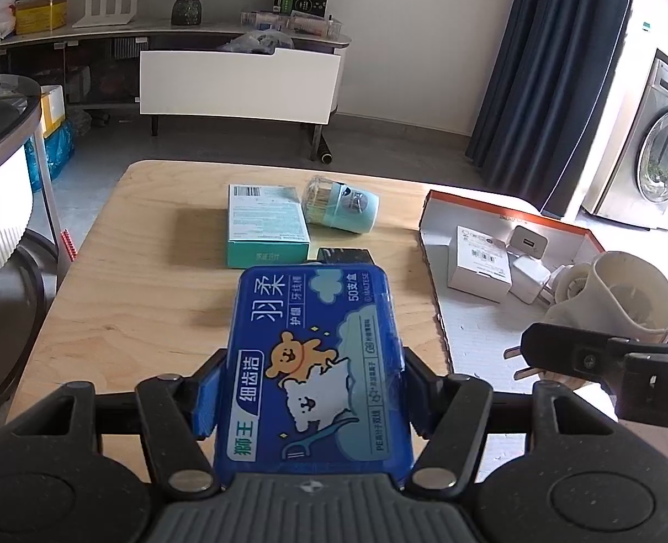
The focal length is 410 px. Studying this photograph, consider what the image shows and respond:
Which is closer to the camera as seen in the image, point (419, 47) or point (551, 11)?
point (551, 11)

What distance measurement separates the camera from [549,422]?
7.4 cm

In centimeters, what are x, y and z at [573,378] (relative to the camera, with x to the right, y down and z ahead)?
(8.9, 4.0, 13.1)

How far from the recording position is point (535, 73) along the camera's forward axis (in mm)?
1226

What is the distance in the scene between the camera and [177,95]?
1075mm

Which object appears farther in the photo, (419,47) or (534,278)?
(419,47)

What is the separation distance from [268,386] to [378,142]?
5.478ft

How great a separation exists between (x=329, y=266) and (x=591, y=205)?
188.0 centimetres

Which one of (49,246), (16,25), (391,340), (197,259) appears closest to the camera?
(391,340)

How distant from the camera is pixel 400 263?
39.5 centimetres

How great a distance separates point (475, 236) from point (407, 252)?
0.073 meters

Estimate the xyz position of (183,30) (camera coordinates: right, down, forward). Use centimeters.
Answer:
(-45.3, -73.7, 105.0)

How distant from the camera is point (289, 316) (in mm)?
134

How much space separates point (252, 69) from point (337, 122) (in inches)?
26.08

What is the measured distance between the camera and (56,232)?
70.6 centimetres

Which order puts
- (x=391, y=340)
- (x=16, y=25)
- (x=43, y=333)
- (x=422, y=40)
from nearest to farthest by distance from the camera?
(x=391, y=340)
(x=43, y=333)
(x=16, y=25)
(x=422, y=40)

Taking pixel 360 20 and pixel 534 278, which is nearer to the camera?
pixel 534 278

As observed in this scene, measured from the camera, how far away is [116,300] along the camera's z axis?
0.289 meters

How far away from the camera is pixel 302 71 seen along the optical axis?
109.6cm

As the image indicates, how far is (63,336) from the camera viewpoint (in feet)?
0.820

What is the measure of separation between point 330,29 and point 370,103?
1.556 feet

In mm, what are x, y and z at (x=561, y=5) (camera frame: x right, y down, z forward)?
(800, -911, 1050)

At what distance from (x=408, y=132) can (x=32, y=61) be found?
153.9 centimetres
